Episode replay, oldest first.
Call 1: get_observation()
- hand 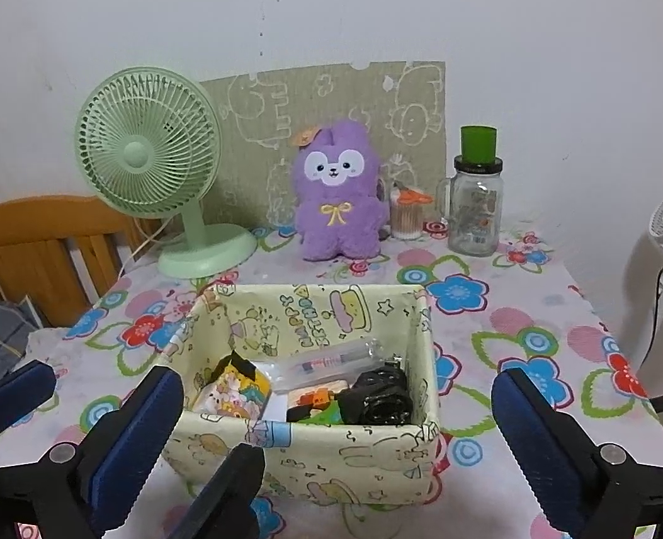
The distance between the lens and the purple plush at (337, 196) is 553 millimetres.
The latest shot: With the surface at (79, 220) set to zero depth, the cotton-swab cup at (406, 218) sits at -120 millimetres.
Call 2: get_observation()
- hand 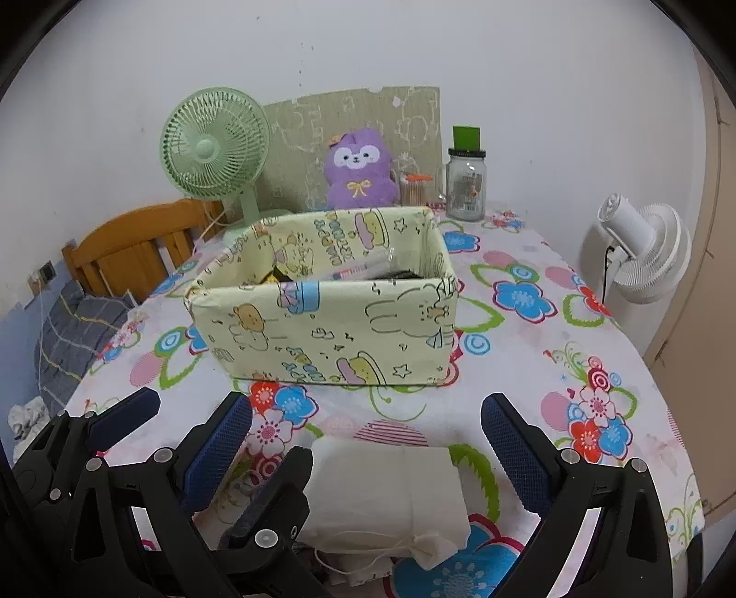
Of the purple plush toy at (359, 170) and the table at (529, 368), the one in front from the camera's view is the table.
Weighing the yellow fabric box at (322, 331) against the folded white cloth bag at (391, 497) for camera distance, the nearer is the folded white cloth bag.
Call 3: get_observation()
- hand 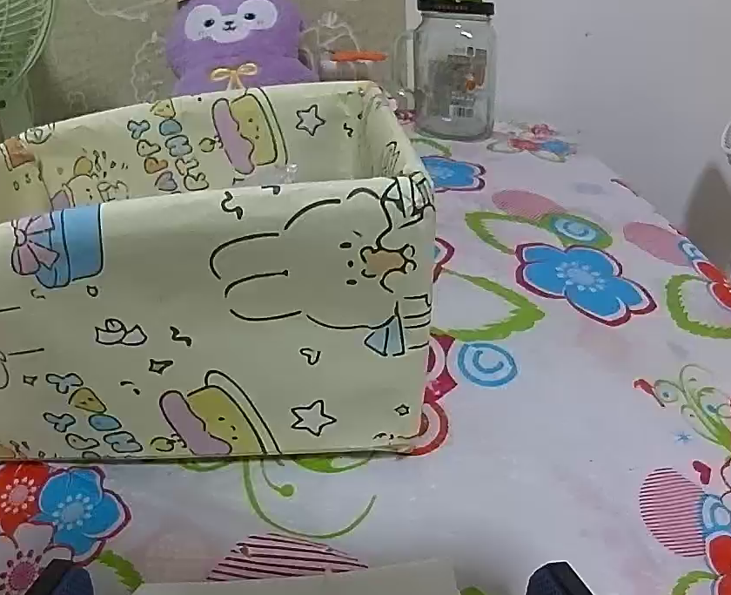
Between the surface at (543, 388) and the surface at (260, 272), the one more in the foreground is the surface at (260, 272).
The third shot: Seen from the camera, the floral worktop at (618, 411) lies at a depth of 197 millimetres.
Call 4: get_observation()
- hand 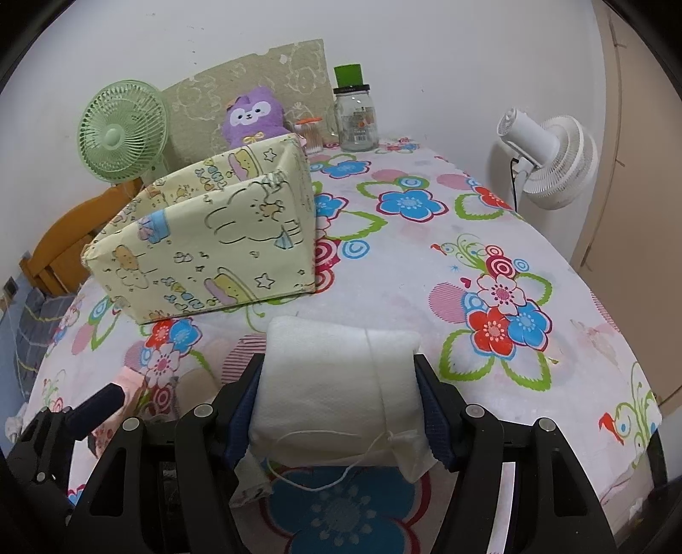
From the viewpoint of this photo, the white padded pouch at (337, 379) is 95 millimetres away.
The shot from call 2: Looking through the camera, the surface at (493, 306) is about 289 millimetres away.
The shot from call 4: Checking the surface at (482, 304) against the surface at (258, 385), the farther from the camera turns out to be the surface at (482, 304).
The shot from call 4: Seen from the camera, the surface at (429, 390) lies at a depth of 87 millimetres.
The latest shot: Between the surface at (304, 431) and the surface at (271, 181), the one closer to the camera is the surface at (304, 431).
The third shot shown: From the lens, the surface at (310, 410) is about 160 millimetres away.
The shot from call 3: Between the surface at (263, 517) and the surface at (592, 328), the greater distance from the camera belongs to the surface at (592, 328).
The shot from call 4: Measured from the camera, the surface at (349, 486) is 103 millimetres away.
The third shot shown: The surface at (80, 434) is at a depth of 160 millimetres.
